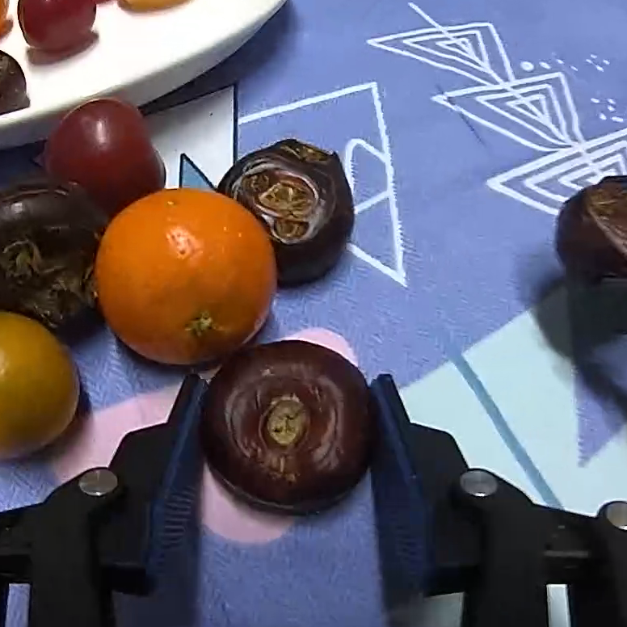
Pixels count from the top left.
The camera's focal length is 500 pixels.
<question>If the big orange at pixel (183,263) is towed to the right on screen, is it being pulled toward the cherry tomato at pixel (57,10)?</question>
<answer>No.</answer>
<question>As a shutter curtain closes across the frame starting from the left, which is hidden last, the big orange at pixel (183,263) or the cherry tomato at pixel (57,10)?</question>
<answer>The big orange.</answer>
